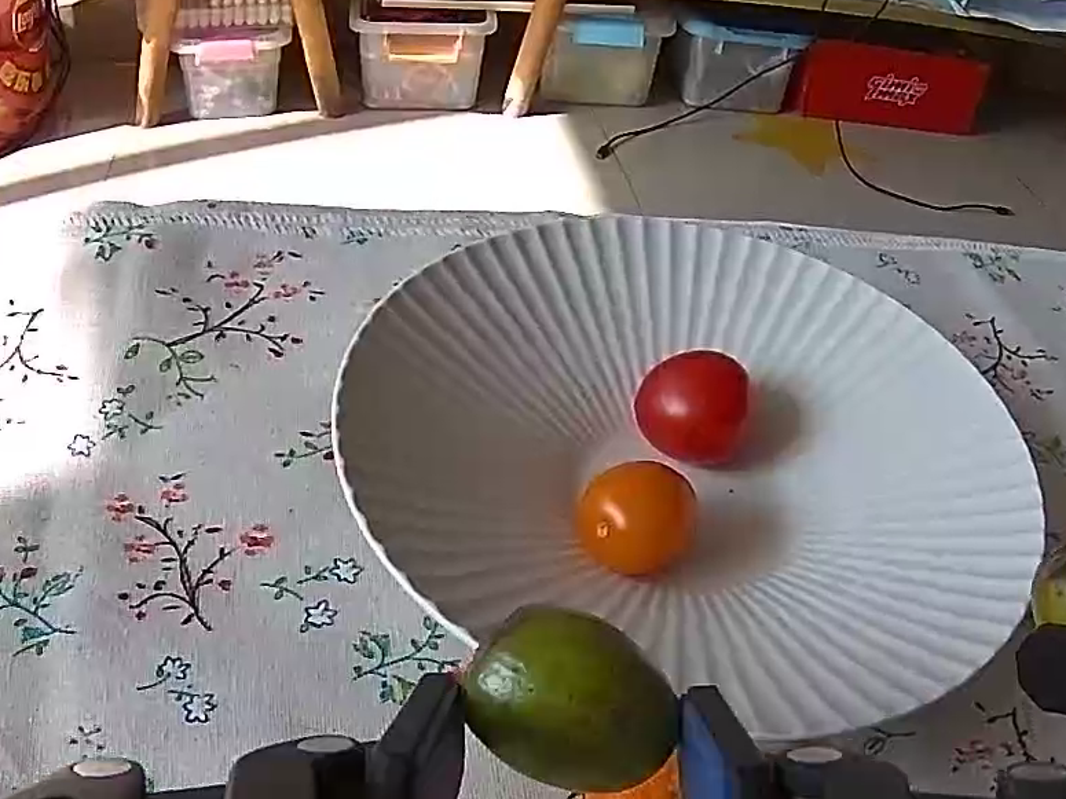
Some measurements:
- Were both items moved onto the same ray from the camera without changing their distances, which would be the occluder, the red tomato at pixel (695, 400) or the green fruit at pixel (566, 697)? Return JSON.
- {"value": "the green fruit"}
- Which half of the photo should I crop off to keep the red tomato at pixel (695, 400), left or right? Return JSON.
- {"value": "left"}
